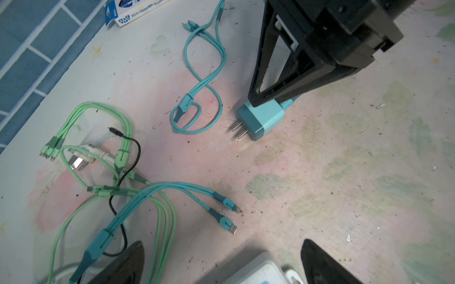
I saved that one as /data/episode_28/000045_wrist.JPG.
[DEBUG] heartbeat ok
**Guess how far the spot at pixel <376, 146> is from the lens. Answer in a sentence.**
The image puts the spot at pixel <376, 146> at a depth of 181 millimeters.

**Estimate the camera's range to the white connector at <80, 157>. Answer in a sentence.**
The range from the camera to the white connector at <80, 157> is 231 millimeters.

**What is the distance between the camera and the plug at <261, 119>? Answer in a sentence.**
Looking through the camera, the plug at <261, 119> is about 173 millimeters away.

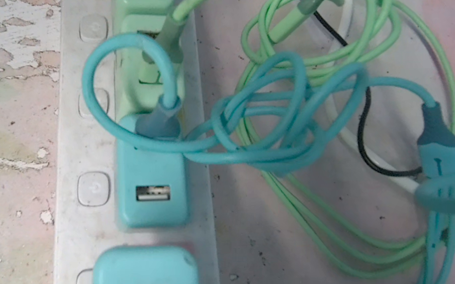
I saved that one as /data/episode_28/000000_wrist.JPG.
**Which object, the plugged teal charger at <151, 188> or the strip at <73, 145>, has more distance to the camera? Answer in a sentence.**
Out of the plugged teal charger at <151, 188> and the strip at <73, 145>, the one further from the camera is the strip.

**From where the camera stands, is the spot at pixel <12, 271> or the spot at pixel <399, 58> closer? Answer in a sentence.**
In the depth comparison of the spot at pixel <12, 271> and the spot at pixel <399, 58>, the closer one is the spot at pixel <12, 271>.

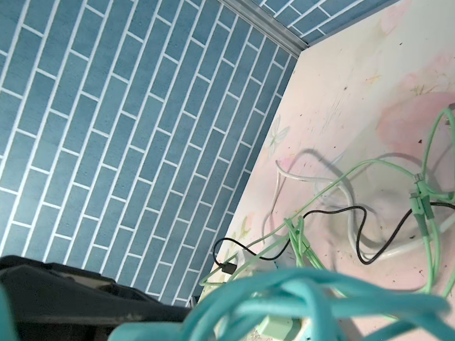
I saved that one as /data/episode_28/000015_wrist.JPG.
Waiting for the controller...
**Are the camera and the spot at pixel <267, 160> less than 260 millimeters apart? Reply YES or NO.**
NO

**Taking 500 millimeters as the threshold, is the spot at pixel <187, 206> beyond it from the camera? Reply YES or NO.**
YES

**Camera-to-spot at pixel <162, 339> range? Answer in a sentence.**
The spot at pixel <162, 339> sits 86 millimeters from the camera.

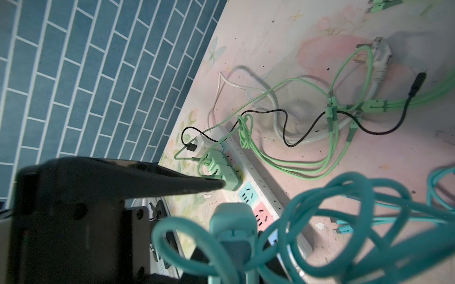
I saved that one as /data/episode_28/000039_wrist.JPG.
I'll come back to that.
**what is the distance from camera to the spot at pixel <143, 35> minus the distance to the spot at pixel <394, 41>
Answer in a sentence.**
The distance from the camera to the spot at pixel <143, 35> exceeds that to the spot at pixel <394, 41> by 301 millimeters.

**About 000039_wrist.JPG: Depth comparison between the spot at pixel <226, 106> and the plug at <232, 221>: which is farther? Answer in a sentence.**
Of the pair the spot at pixel <226, 106> and the plug at <232, 221>, the one farther out is the spot at pixel <226, 106>.

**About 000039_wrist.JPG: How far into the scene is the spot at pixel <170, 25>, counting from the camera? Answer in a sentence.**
The camera sees the spot at pixel <170, 25> at a depth of 537 millimeters.

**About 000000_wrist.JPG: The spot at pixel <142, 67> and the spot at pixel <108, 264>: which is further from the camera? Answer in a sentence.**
Of the spot at pixel <142, 67> and the spot at pixel <108, 264>, the one sitting further away is the spot at pixel <142, 67>.

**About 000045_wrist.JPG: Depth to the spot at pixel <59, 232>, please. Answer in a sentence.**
The image puts the spot at pixel <59, 232> at a depth of 240 millimeters.

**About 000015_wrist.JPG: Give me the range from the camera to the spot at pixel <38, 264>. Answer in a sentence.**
Seen from the camera, the spot at pixel <38, 264> lies at a depth of 144 millimeters.

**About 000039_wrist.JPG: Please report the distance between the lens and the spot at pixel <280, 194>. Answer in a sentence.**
Along the camera's viewing axis, the spot at pixel <280, 194> is 274 millimeters out.

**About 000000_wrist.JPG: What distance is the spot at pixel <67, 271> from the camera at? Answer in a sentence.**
The camera is separated from the spot at pixel <67, 271> by 143 millimeters.

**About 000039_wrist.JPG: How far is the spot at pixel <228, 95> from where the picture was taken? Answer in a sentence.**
The camera's distance to the spot at pixel <228, 95> comes out to 433 millimeters.

